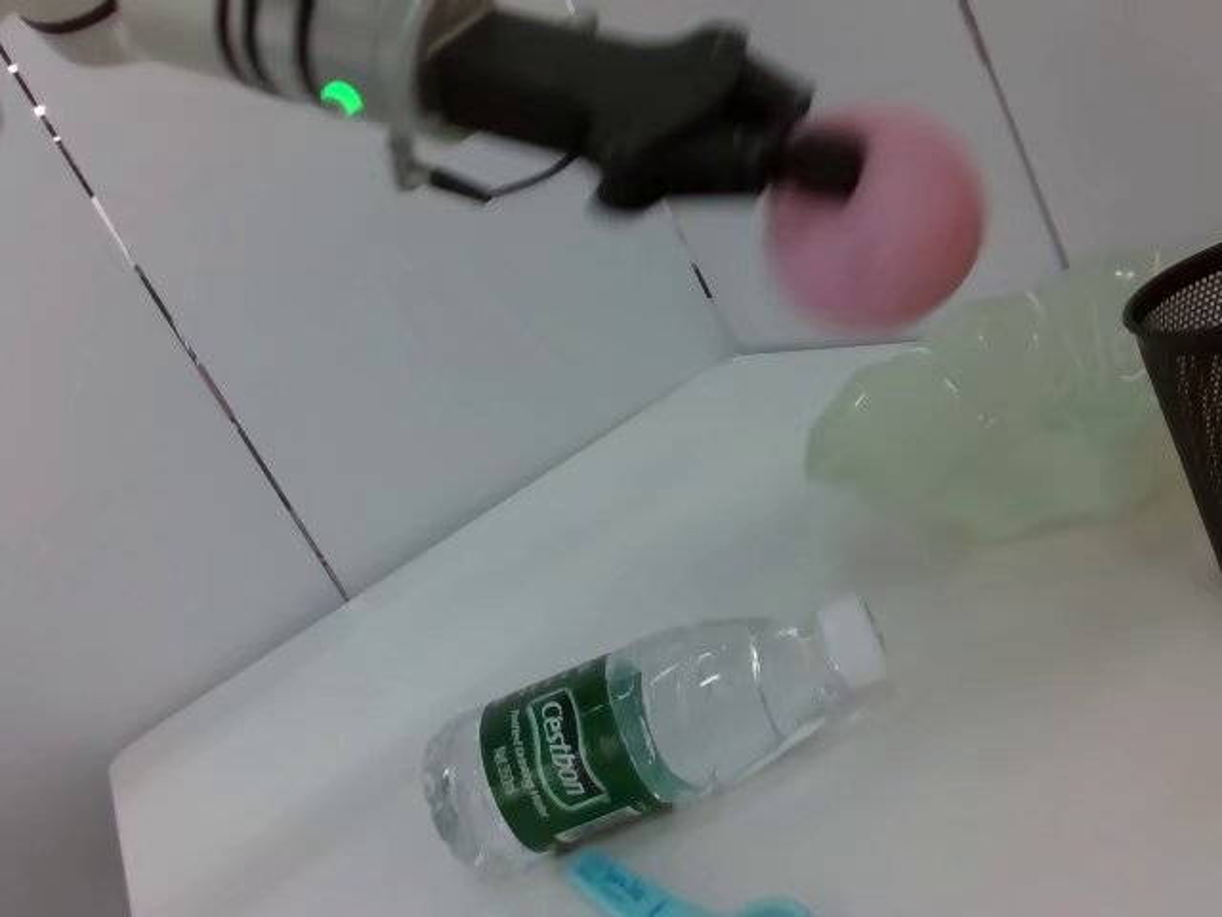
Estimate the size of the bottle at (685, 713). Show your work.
Actual size ≈ 17.6 cm
Edge pixels: (431, 815), (878, 636)
Size in pixels = √((878 - 431)² + (815 - 636)²) = 482 px
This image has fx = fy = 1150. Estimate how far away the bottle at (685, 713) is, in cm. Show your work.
Distance from the camera = focal length × actual size / size in pixels = 1150 × 17.6 / 482 = 42.0 cm
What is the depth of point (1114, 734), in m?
0.36
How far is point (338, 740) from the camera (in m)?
0.66
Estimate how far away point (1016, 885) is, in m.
0.33
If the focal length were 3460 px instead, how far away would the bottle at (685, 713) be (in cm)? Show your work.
Distance from the camera = focal length × actual size / size in pixels = 3460 × 17.6 / 482 = 126.3 cm
